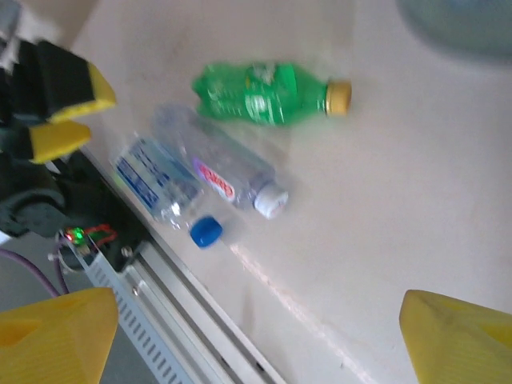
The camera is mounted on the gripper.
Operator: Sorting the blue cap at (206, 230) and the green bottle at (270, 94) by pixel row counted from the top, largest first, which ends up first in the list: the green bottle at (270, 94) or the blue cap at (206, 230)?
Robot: the blue cap
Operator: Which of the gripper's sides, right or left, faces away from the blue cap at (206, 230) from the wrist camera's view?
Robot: right
